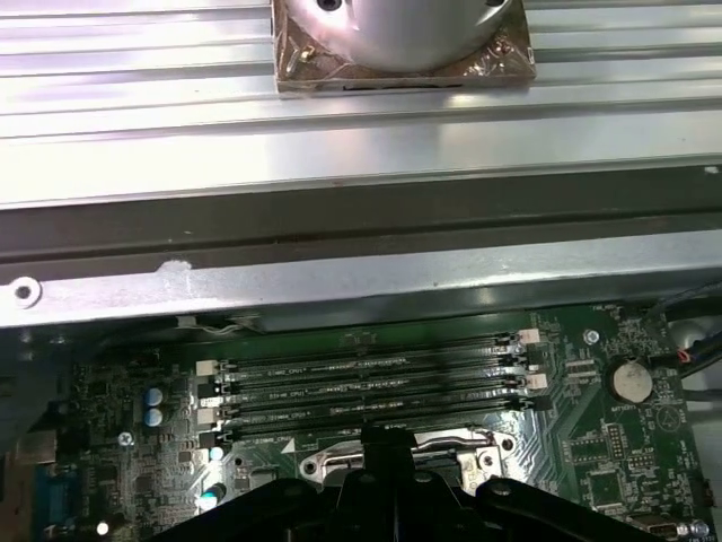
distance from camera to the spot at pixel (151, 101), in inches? The camera is 10.5 in from the spot at pixel (151, 101).
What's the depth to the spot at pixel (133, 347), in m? Roughly 0.214 m.
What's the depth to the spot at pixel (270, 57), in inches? Close to 10.9 in.
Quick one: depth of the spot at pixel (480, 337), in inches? 8.8 in or so.
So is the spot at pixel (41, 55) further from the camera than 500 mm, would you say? No
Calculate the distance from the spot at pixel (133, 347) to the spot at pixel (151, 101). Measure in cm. Straight line: 15.0 cm.
